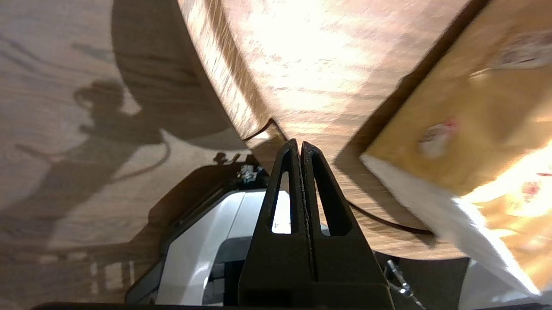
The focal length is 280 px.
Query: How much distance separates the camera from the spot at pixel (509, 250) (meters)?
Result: Around 0.122 meters.
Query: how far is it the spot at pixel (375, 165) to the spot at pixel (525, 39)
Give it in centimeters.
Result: roughly 8.4 centimeters
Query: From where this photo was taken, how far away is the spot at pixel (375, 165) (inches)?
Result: 6.1 inches.
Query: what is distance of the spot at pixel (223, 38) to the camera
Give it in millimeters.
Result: 117 millimeters from the camera.
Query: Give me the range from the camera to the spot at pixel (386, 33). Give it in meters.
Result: 0.144 meters or so.
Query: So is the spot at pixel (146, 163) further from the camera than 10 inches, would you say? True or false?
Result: true
